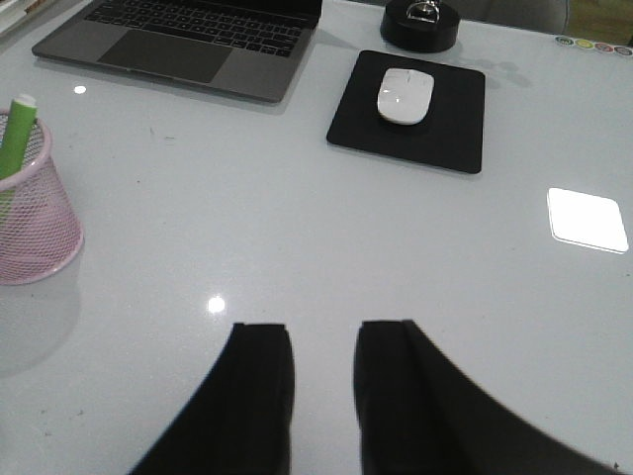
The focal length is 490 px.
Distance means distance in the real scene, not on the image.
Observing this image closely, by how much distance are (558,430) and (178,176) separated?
0.370 m

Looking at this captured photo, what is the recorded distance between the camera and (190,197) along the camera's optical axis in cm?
44.6

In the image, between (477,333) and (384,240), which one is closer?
(477,333)

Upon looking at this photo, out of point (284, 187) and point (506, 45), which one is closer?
point (284, 187)

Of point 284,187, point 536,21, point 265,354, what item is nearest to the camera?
point 265,354

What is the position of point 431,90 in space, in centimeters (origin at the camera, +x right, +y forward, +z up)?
(13.4, 55.2, 15.3)

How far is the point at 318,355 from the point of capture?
1.148 ft

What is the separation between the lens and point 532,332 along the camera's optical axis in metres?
0.376

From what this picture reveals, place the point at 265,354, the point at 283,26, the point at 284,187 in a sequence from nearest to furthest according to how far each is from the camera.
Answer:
the point at 265,354 < the point at 284,187 < the point at 283,26

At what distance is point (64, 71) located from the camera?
22.28 inches

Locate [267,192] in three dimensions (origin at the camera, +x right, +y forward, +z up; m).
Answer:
(-0.043, 0.458, 0.032)

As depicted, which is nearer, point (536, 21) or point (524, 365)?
point (524, 365)

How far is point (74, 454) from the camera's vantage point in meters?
0.295

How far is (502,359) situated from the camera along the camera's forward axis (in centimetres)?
35.9

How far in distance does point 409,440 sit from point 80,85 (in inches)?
22.92

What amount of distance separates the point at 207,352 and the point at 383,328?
26.5cm

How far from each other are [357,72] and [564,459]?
1.944 ft

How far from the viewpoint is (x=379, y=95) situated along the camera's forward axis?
54.4 centimetres

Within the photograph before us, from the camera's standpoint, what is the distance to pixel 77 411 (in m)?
0.312

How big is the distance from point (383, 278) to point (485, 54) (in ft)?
1.389

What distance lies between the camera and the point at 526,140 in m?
0.544

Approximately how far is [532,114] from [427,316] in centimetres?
33.1

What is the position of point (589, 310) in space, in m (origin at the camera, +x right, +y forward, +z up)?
(0.222, 0.395, -0.067)
